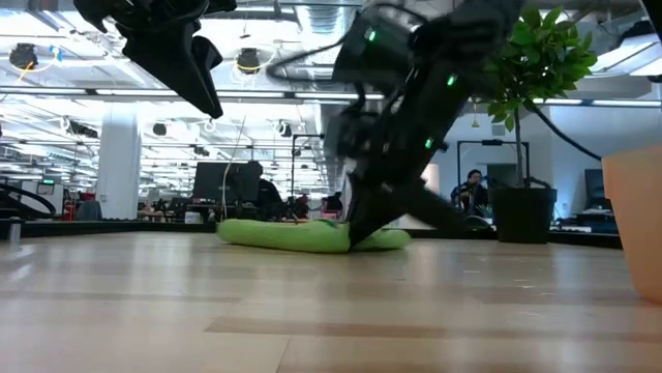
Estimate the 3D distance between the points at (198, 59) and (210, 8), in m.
0.052
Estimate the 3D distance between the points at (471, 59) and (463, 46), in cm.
2.1
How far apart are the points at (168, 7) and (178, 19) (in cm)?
1.5
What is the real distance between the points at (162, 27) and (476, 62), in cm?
29.0
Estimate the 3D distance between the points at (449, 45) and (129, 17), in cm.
29.5
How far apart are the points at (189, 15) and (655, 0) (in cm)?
50.9
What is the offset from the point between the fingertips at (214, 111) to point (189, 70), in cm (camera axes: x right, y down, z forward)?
-1.2, -2.9, -2.9
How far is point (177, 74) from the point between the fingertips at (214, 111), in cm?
4.6
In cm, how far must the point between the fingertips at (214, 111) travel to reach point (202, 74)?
4.8
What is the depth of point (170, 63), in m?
0.296
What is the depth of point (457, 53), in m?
0.330
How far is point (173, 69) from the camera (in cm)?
29.6
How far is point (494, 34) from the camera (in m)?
0.315
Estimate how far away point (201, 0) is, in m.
0.323
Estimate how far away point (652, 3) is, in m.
0.382
